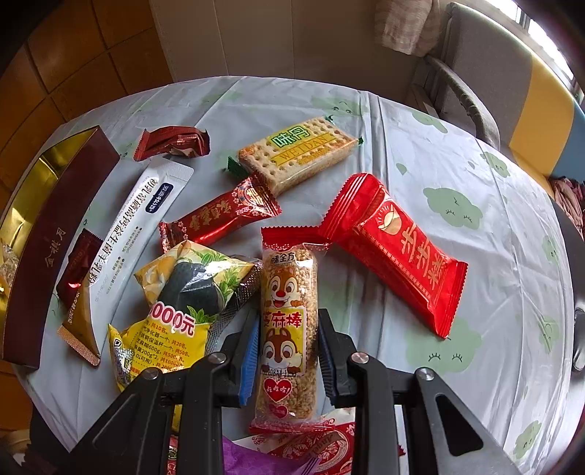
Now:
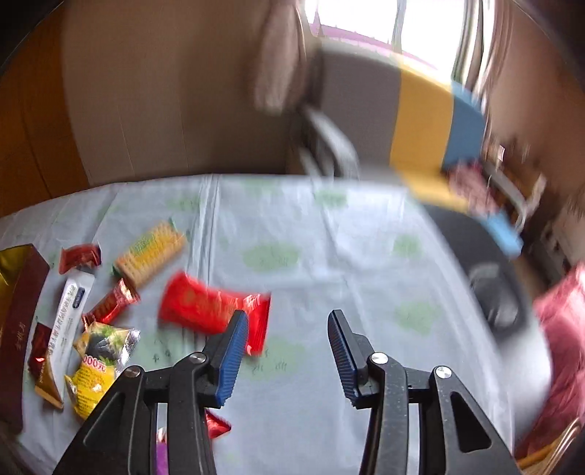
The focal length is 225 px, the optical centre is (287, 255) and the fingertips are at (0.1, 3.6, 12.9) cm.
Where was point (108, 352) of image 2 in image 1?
[207, 300]
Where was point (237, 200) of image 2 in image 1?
[408, 122]
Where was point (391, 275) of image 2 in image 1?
[540, 277]
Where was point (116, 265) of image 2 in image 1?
[239, 157]
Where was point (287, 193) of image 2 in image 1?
[457, 139]
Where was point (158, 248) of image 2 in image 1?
[317, 147]
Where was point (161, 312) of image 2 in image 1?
[335, 237]
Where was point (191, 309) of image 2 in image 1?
[393, 244]
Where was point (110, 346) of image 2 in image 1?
[213, 288]
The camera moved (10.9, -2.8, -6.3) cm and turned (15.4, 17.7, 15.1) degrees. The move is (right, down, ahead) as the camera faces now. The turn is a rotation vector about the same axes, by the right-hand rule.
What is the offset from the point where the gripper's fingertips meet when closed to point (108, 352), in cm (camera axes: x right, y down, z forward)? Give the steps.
Match in image 1: (207, 300)
Lens distortion: too large to triangulate
Depth ~ 14.5 cm
Right of the camera ~ -16.7 cm
Down from the camera ~ 9.1 cm
Offset = (right, down, depth) - fingertips = (-16.7, 9.1, 14.5) - (0.1, 3.6, 12.9) = (-16.8, 5.5, 1.6) cm
Between the fingers? no
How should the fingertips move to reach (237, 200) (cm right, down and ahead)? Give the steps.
Match in image 1: (408, 122)
Lens distortion: too large to triangulate
Depth ~ 33.6 cm
Right of the camera ~ -7.7 cm
Down from the camera ~ -8.5 cm
Offset = (right, down, depth) - fingertips = (-7.7, -8.5, 33.6) - (0.1, 3.6, 12.9) = (-7.8, -12.1, 20.7) cm
Between the fingers? no
